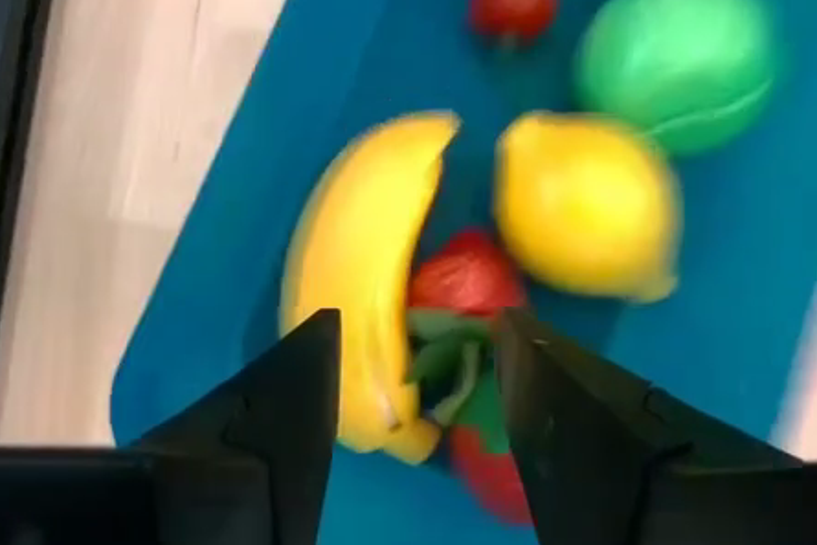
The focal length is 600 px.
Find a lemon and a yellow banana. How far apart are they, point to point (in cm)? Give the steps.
Lemon: pixel (588, 189), depth ≈ 14.4 cm
Yellow banana: pixel (351, 246), depth ≈ 14.7 cm
Difference in the image plane ≈ 5.9 cm
Depth difference = 14.7 - 14.4 = 0.3 cm
Distance = sqrt(difference in the image plane^2 + depth difference^2) = sqrt(5.9^2 + 0.3^2) = 5.9 cm
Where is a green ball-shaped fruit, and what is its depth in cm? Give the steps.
Position in the image: (678, 59)
Edges: (599, 11), (767, 98)
Size in the image = sqrt((767 - 599)^2 + (98 - 11)^2) = 189 px
Physical size ≈ 4.8 cm
Depth = focal length * physical size / size in the image = 600 * 4.8 / 189 = 15.2 cm
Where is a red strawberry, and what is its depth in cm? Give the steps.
Position in the image: (465, 281)
Edges: (420, 265), (518, 279)
Size in the image = sqrt((518 - 420)^2 + (279 - 265)^2) = 99 px
Physical size ≈ 2.6 cm
Depth = focal length * physical size / size in the image = 600 * 2.6 / 99 = 15.8 cm
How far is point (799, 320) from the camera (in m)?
0.18
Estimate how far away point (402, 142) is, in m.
0.16
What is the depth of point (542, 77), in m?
0.19
